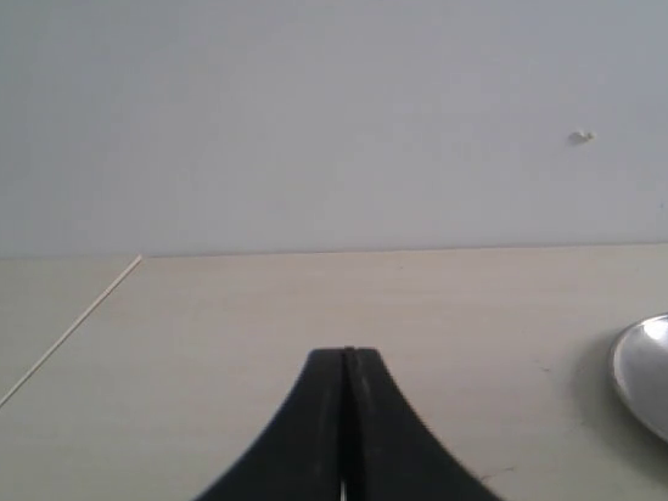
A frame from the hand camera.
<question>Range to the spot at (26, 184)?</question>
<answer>It's about 72 cm away.</answer>
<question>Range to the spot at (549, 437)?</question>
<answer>It's about 41 cm away.</answer>
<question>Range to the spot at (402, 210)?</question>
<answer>It's about 68 cm away.</answer>
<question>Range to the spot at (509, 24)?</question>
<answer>It's about 57 cm away.</answer>
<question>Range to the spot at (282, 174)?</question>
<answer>It's about 68 cm away.</answer>
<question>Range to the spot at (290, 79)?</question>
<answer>It's about 62 cm away.</answer>
